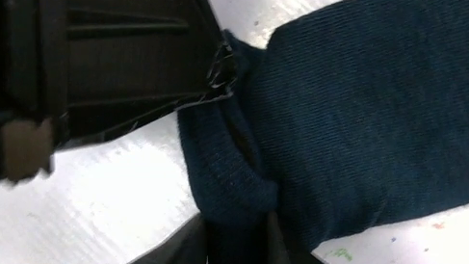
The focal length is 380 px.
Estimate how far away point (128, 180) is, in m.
0.16
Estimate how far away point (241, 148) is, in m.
0.14
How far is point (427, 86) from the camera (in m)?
0.13
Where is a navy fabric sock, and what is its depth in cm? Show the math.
Location: (395, 105)
Edge pixels: (339, 2), (407, 219)
Span in the image = √((407 - 339)² + (219 - 2)²) = 227 px
Real span ≈ 8.3 cm
Distance = focal length · real span / span in the image = 380 · 8.3 / 227 = 13.9 cm
